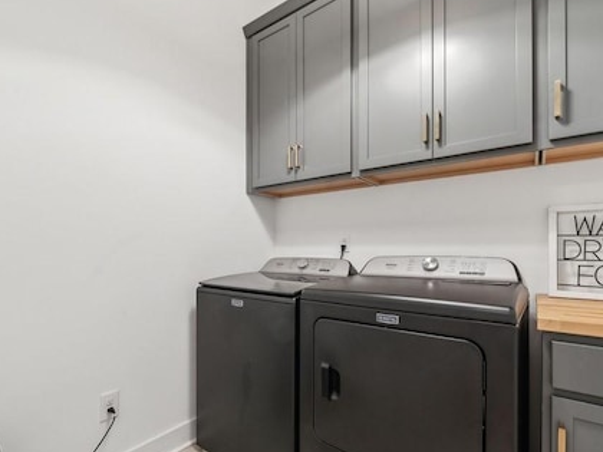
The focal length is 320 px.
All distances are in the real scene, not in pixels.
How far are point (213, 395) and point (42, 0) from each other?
1877 mm

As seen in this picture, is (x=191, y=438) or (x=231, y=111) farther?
(x=231, y=111)

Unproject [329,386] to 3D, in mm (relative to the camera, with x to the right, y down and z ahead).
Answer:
(100, 622, 1204)

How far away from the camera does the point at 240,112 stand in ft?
6.91

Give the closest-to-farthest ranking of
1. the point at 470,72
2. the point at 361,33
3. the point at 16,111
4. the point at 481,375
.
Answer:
the point at 481,375, the point at 16,111, the point at 470,72, the point at 361,33

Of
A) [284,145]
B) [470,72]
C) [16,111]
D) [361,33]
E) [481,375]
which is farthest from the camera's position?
[284,145]

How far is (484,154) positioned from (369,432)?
116 cm

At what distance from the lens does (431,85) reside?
145 cm

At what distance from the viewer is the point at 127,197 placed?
1470mm

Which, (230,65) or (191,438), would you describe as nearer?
(191,438)

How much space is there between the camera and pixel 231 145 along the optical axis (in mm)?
2027

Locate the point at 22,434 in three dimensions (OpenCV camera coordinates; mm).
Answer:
(-1060, 789, 1095)

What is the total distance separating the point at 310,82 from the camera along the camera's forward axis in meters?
1.83

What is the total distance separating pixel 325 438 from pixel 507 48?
1650 millimetres

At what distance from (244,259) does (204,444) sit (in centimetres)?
105

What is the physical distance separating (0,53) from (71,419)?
1446 millimetres

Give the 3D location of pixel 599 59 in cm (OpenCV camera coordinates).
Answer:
(97, -54, 114)

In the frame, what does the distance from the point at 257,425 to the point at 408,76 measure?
5.62 feet

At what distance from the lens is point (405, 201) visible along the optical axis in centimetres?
184

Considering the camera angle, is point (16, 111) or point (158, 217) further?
point (158, 217)

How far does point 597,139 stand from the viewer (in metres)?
1.17

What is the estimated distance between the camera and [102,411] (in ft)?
4.36

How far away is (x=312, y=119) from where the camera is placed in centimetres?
183
